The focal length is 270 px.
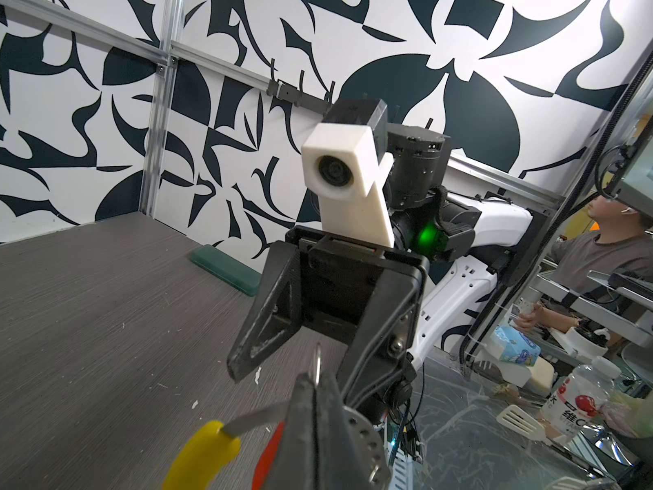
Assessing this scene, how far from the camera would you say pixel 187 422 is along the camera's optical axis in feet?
1.252

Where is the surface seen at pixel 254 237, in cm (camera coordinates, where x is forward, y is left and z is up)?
(81.4, 21.9, 2.3)

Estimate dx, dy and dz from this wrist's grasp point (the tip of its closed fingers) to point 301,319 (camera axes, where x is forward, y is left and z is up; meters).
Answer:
(0.106, 0.013, -0.003)

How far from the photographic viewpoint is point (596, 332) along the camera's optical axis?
1.067 metres

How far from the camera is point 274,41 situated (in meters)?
0.652

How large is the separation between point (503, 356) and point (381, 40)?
770 mm

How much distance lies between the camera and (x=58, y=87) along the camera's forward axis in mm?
515

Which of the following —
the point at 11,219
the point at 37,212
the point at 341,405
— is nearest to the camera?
the point at 341,405

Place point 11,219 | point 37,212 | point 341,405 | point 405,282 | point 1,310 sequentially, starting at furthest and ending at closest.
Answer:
1. point 37,212
2. point 11,219
3. point 1,310
4. point 405,282
5. point 341,405

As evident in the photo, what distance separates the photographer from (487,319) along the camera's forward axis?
2.340ft

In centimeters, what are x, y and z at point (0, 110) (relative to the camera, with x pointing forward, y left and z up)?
(45.0, 58.3, 22.3)

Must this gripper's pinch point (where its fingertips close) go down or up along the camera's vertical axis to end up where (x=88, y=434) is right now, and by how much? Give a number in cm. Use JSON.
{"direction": "down", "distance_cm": 16.7}

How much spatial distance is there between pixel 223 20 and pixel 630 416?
5.854 feet

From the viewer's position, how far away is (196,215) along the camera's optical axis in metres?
0.832

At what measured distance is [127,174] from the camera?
743mm

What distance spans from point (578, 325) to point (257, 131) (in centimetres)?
136.4

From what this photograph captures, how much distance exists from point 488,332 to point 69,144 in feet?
3.538

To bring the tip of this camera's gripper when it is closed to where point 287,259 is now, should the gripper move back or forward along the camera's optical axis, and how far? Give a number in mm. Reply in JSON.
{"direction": "forward", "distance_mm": 75}

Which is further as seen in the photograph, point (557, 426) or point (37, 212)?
point (557, 426)

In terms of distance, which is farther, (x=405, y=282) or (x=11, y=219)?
(x=11, y=219)

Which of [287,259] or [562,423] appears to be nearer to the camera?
[287,259]

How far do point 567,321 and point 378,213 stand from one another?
139.1 centimetres

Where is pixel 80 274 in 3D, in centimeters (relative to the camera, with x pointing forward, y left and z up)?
(51.7, 48.6, -5.3)

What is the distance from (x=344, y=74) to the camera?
2.106 ft

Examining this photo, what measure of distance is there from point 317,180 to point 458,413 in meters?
0.647

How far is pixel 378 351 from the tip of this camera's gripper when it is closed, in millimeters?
87

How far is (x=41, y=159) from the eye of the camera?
537 millimetres
